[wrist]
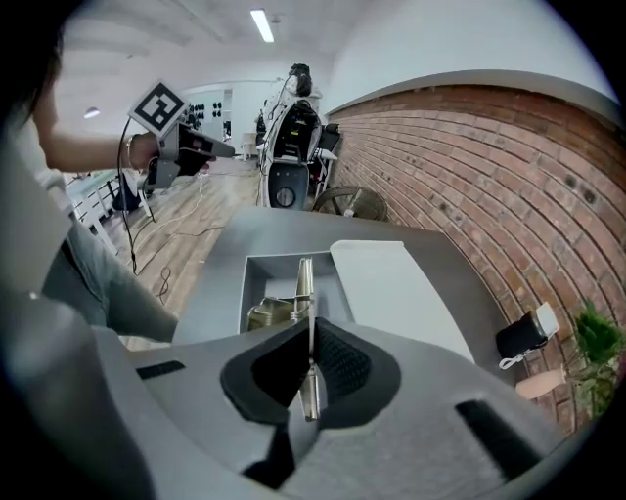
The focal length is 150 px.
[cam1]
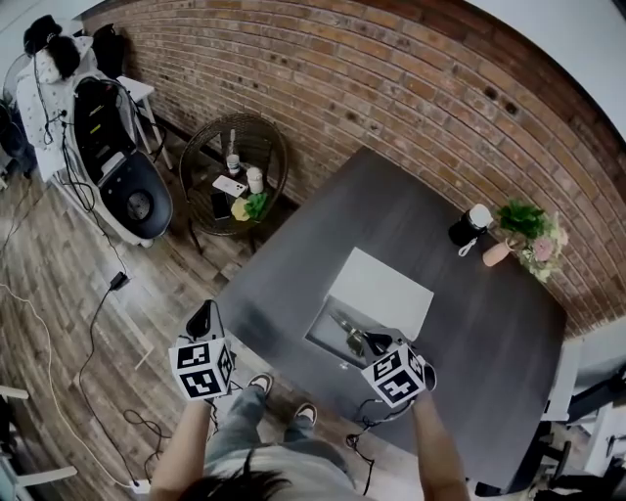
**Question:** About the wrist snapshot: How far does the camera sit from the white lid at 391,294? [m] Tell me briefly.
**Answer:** The white lid at 391,294 sits about 0.175 m away.

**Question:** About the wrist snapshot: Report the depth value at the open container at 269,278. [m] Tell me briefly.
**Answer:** 0.239 m, roughly.

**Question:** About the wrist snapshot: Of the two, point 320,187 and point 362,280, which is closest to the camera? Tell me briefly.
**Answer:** Looks like point 362,280.

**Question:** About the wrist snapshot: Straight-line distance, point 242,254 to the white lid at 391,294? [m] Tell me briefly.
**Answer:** Roughly 0.263 m.

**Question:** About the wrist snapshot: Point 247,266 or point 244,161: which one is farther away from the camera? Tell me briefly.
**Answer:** Point 244,161 is further.

